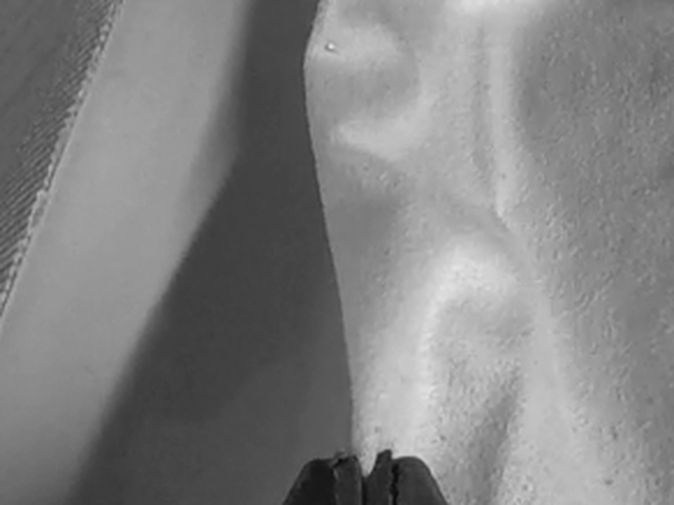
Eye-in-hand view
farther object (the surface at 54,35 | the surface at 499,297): the surface at 54,35
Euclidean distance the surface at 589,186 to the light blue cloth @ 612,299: 1.6 cm
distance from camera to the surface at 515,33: 13.0 cm
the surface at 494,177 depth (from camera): 12.0 cm
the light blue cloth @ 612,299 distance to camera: 11.2 cm
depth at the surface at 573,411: 10.6 cm
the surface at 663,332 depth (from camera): 10.9 cm
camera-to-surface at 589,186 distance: 11.8 cm
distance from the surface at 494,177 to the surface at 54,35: 8.6 cm
